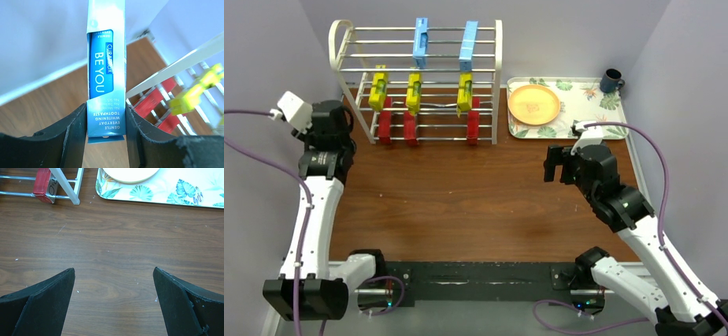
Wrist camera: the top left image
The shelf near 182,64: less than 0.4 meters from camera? Yep
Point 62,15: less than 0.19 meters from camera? Nope
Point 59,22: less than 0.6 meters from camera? Yep
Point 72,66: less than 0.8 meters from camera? Yep
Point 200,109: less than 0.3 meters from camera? Nope
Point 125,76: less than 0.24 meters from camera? Yep
